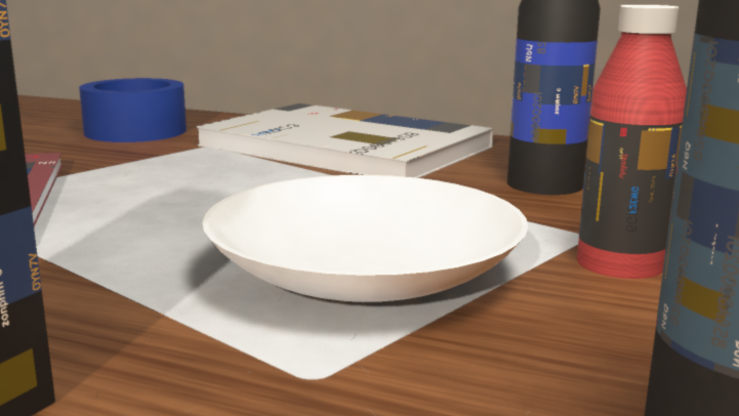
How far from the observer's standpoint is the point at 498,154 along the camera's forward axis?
2.506ft

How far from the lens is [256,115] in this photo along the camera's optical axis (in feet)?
2.748

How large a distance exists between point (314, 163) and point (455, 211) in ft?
0.733

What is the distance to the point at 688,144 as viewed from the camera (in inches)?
11.18

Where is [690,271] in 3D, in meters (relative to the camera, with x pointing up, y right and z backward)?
(-0.022, 0.111, -0.286)

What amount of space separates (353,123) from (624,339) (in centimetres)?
45.3

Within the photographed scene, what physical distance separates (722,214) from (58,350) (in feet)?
0.941

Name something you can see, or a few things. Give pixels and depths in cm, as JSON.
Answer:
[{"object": "bottle", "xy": [632, 149], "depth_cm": 44.9}, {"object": "book", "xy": [347, 139], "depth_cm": 72.9}, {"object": "bowl", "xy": [365, 235], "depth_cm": 52.2}]

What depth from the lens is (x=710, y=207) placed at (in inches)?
10.79

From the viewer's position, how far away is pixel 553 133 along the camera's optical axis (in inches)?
24.41

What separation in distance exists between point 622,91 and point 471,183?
22.9 centimetres

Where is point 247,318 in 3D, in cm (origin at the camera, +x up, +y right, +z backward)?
(-5.6, -6.2, -41.2)

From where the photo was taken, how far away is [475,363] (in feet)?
1.213

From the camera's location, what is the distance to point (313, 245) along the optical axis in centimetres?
50.5

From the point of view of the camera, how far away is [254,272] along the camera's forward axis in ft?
1.337
